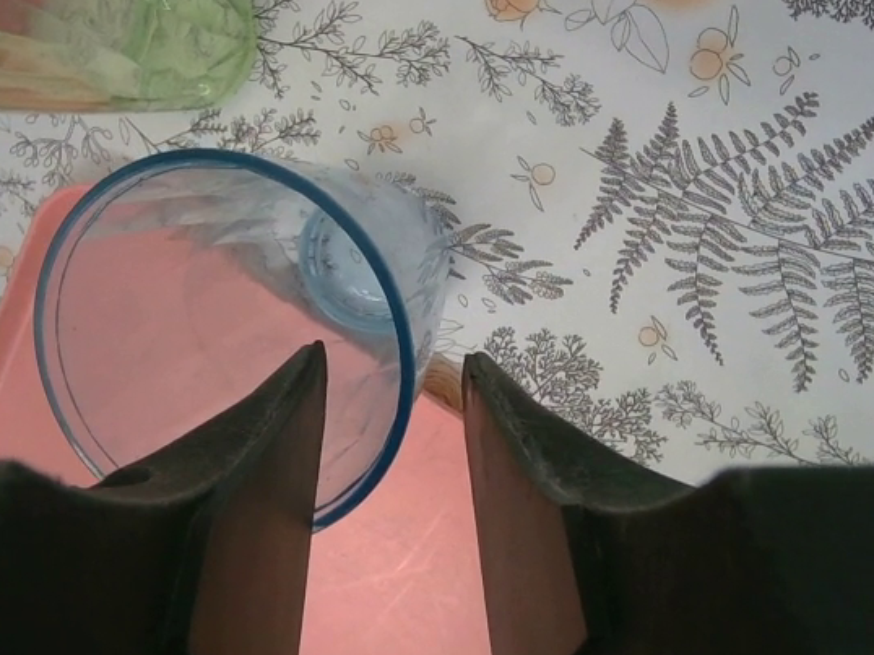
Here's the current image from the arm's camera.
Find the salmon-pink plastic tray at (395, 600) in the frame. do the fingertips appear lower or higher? Higher.
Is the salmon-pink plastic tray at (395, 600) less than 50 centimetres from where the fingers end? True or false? True.
